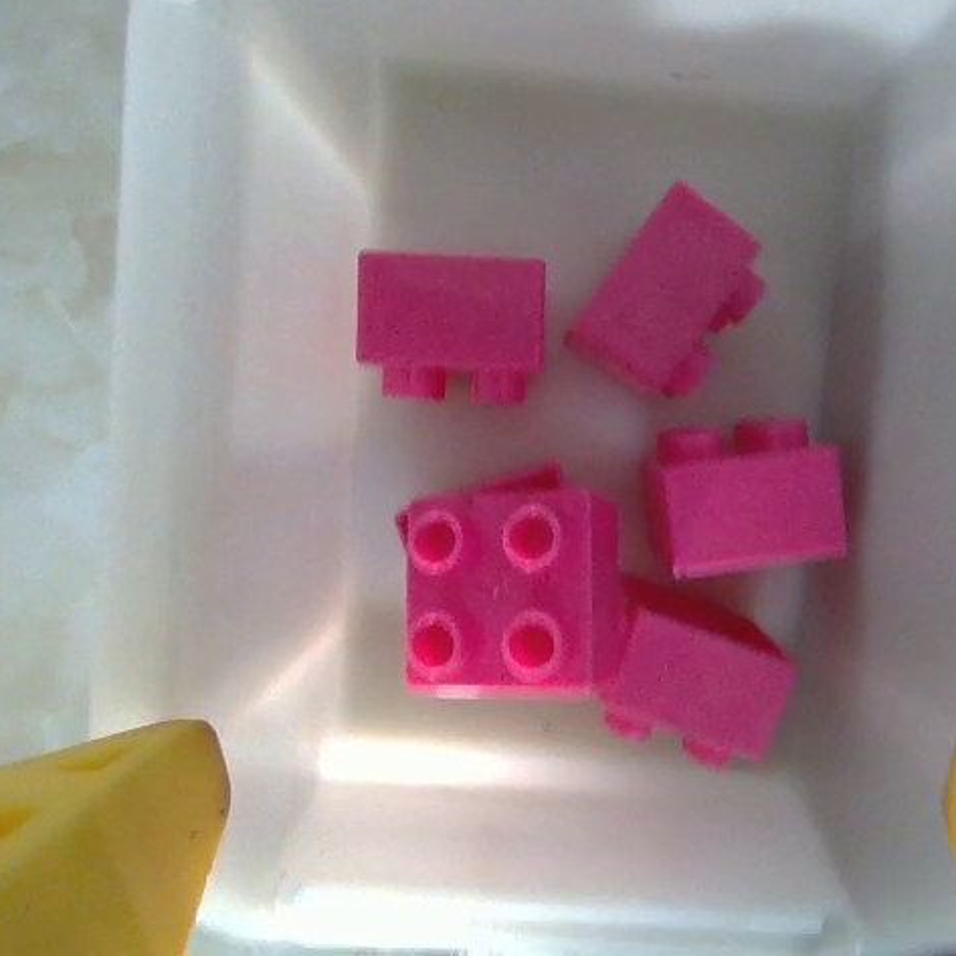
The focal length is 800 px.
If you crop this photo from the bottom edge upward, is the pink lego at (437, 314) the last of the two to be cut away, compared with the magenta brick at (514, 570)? Yes.
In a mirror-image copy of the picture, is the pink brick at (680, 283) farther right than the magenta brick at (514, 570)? No.
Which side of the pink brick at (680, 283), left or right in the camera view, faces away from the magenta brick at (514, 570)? Right.
